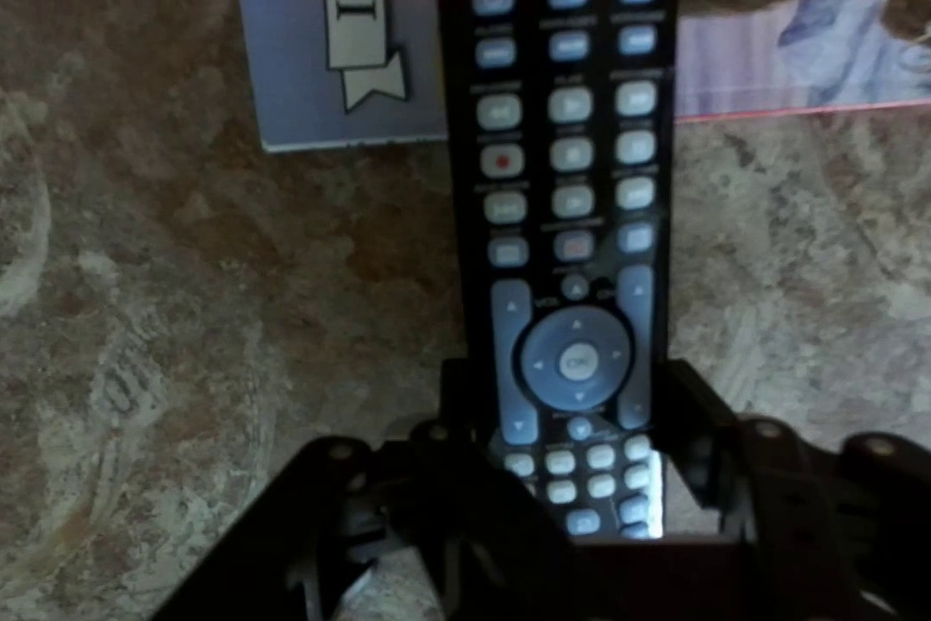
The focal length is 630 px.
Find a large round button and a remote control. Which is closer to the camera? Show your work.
Large round button: at (577, 352), depth ≈ 14.5 cm
Remote control: at (558, 63), depth ≈ 12.5 cm
Comparison: 12.5 < 14.5
Closer: remote control
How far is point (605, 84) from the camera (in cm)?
12.7
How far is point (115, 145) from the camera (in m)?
0.160
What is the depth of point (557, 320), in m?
0.142
